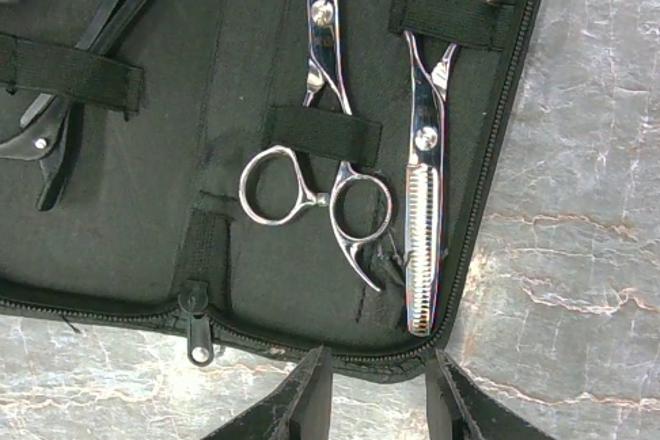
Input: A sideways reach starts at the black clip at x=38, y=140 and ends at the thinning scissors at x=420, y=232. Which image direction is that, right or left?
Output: right
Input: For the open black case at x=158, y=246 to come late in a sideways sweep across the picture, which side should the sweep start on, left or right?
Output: right
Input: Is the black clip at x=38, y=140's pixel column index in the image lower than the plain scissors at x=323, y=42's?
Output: yes
